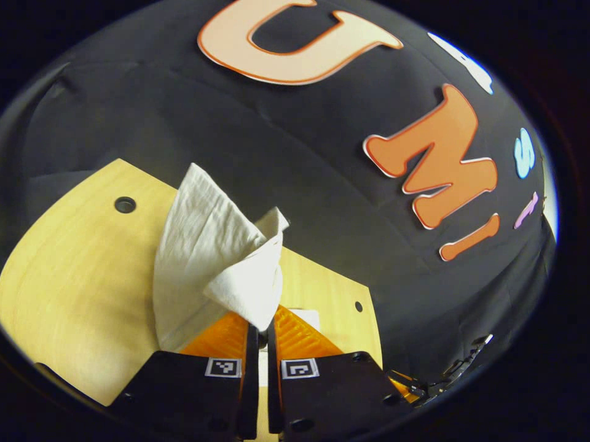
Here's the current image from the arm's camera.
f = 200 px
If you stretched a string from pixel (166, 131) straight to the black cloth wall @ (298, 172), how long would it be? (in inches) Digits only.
13.3
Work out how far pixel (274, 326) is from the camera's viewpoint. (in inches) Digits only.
3.9
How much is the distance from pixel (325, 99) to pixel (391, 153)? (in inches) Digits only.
6.5
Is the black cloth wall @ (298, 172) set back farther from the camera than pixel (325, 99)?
Yep
